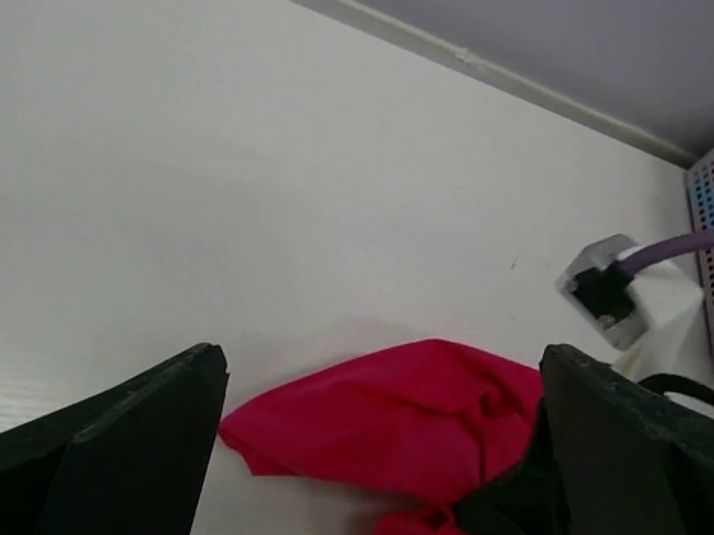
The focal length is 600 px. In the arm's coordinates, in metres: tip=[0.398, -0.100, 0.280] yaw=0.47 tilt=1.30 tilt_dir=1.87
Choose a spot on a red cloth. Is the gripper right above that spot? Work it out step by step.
Red cloth: pixel (426, 419)
Where the gripper would land: (170, 448)
Gap right in the image ≈ 0.144 m
Gap up in the image ≈ 0.021 m
Image right, in the arm's axes = (cos(yaw), sin(yaw)) = (cos(0.47), sin(0.47)) = (0.892, 0.453)
Image up, in the arm's axes = (-sin(yaw), cos(yaw)) = (-0.453, 0.892)
Move = gap right * image right + gap up * image up = 0.144 * (0.892, 0.453) + 0.021 * (-0.453, 0.892) = (0.119, 0.084) m
Target = tip + move = (0.398, -0.100) + (0.119, 0.084) = (0.517, -0.016) m
Length of the move = sqrt(0.119^2 + 0.084^2) = 0.146 m
Lined up (within 0.02 m)? 0.146 >= 0.02, so no
